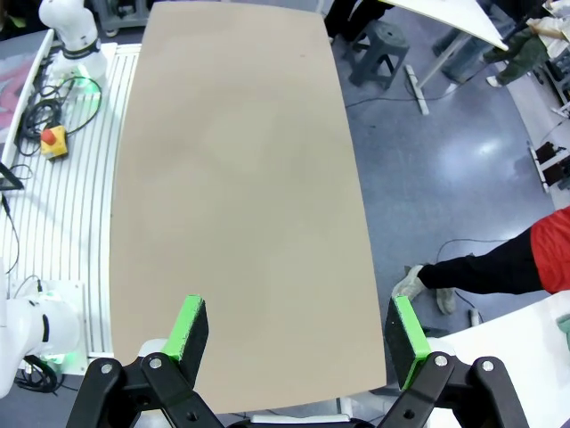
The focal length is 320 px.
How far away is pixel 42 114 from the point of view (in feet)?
2.55

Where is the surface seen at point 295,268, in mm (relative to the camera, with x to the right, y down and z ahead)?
(18, 105, 712)

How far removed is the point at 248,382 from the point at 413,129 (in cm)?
210.4

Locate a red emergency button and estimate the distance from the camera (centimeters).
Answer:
(53, 142), 71.6 centimeters

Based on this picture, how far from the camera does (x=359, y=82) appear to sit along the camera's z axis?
2112 millimetres

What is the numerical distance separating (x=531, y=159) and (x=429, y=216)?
1765 millimetres

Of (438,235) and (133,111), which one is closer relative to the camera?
(133,111)

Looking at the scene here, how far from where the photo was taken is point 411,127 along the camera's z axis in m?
2.17

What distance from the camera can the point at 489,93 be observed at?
265.5 centimetres

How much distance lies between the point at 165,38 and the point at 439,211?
6.205ft

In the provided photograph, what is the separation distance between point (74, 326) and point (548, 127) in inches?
177.02

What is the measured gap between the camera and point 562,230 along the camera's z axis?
0.80m

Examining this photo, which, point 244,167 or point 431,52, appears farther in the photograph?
point 431,52

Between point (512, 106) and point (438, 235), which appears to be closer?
point (438, 235)

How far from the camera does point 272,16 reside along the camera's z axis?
0.94 meters

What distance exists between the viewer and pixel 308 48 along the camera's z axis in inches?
36.53

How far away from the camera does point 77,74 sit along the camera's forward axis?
31.07 inches

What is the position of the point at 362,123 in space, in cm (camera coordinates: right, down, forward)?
(50.8, -65.6, 205.4)
